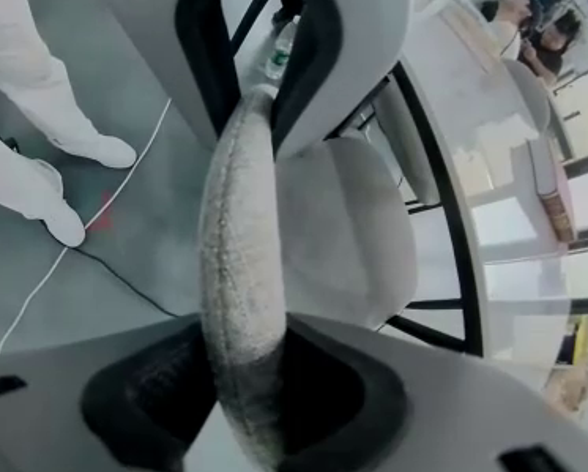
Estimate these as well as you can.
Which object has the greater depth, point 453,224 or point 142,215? Point 142,215.
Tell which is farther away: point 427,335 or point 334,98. Point 427,335.
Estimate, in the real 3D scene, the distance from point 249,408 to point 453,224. 11 in.
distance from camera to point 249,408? 3 in.
